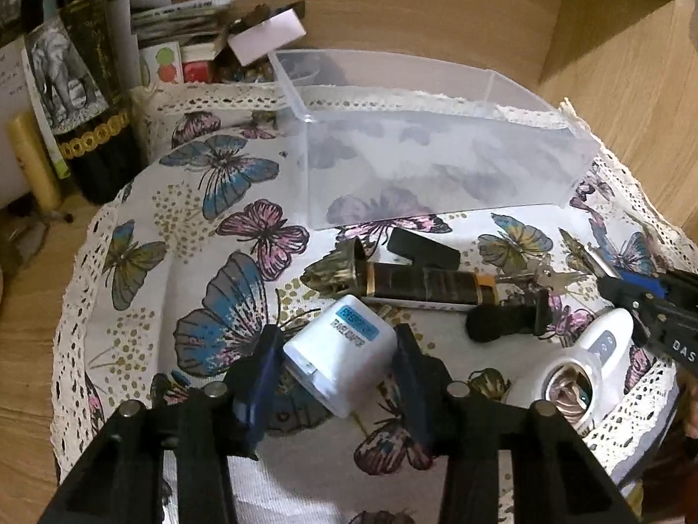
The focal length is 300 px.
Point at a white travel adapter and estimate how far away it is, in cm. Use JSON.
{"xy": [344, 352], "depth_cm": 10.2}
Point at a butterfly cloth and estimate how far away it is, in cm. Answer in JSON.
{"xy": [211, 248], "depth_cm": 16.0}
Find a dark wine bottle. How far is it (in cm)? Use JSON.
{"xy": [99, 157], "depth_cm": 16.2}
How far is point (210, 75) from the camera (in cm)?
21.9
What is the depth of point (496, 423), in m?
0.057
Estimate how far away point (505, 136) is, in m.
0.149
